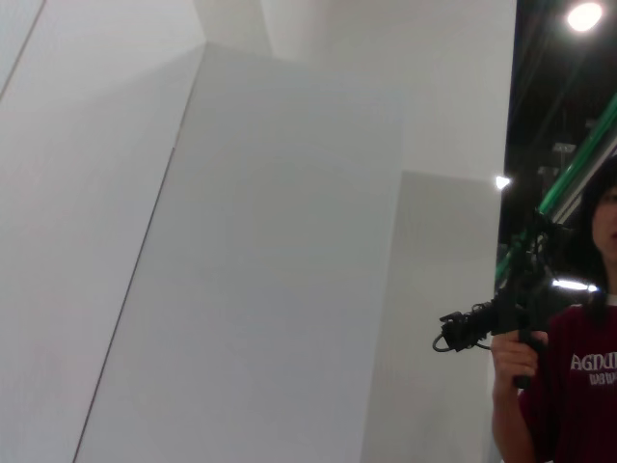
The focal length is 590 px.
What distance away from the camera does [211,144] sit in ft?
3.284

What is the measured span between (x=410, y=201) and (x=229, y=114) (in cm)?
132.2

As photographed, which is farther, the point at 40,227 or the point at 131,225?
the point at 131,225

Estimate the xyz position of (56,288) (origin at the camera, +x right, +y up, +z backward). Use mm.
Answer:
(-294, -65, -709)

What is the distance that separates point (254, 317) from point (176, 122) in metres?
0.358

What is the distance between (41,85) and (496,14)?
2319mm

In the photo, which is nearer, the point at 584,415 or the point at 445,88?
the point at 584,415

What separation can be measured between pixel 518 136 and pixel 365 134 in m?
4.353

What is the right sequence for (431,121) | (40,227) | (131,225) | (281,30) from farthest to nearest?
(431,121)
(281,30)
(131,225)
(40,227)

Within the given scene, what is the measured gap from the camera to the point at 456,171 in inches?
89.30

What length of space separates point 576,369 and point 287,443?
1.923ft

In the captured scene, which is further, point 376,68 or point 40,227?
point 376,68

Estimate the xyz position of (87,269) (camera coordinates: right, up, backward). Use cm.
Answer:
(-28.1, -4.6, -77.3)

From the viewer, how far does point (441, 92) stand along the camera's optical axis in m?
2.382

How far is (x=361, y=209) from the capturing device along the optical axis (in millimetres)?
979

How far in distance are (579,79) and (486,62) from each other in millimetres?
2176

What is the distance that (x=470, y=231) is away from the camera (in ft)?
7.200

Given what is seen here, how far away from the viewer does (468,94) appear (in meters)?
2.381

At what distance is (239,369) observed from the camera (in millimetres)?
872

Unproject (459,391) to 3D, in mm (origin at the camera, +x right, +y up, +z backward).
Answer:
(530, -529, -1993)

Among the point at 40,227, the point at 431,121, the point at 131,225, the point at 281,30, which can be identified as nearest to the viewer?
the point at 40,227

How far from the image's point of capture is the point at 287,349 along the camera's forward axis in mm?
888

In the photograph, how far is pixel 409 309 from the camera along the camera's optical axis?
2089 millimetres
